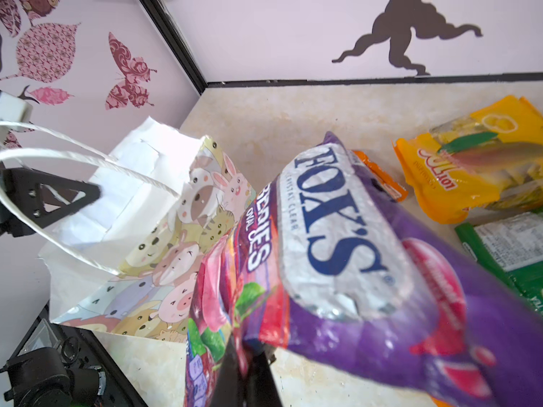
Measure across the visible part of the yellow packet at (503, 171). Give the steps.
Actual size ≈ 13.2 cm
Opposite edges: (479, 110), (518, 207)
Apparent size = sqrt((518 - 479)^2 + (207 - 110)^2) = 105 px
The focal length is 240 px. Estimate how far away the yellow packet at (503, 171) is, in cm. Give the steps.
Distance from the camera = focal length * actual size / apparent size = 240 * 13.2 / 105 = 30.2 cm
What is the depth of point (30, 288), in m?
0.62
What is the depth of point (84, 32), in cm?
57.8
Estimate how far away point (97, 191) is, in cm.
30.3
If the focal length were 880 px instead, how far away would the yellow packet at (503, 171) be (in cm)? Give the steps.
Distance from the camera = focal length * actual size / apparent size = 880 * 13.2 / 105 = 110.6 cm
